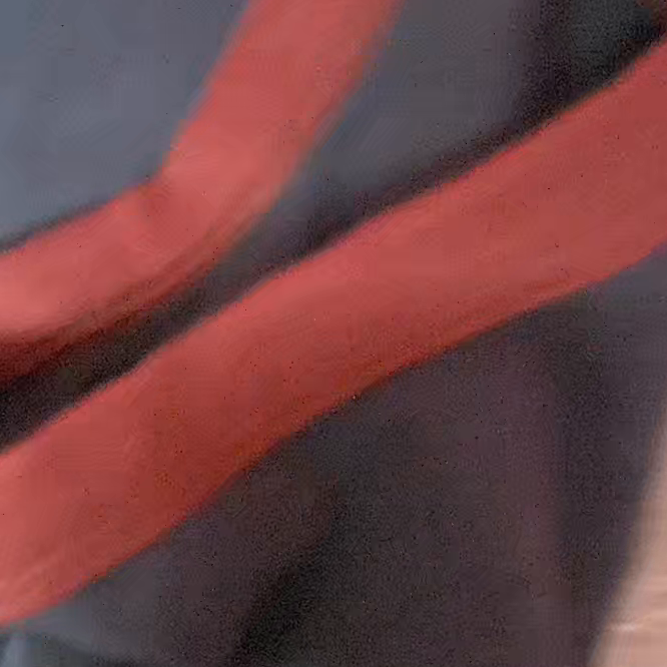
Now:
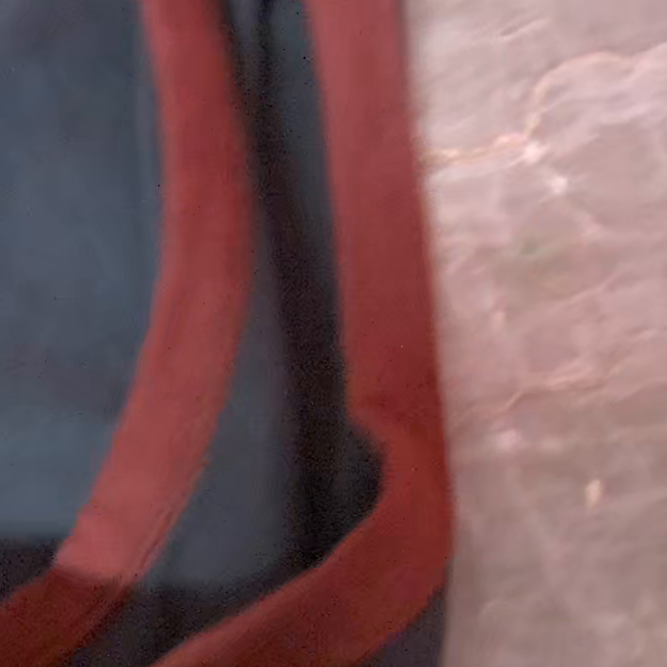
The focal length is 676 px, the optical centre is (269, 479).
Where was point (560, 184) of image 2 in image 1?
out of view
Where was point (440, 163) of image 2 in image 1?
out of view
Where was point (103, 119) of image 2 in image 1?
out of view
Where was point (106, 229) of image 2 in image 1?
out of view
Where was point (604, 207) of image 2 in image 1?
out of view
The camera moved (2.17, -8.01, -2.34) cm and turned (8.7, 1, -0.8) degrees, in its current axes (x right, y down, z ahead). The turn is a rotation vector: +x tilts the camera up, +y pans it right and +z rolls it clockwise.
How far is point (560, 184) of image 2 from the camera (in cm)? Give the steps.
Same point in image 1: out of view, so can't triangulate
Depth: about 13.1 cm
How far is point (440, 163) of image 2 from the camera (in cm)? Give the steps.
Same point in image 1: out of view, so can't triangulate
Depth: about 13.3 cm
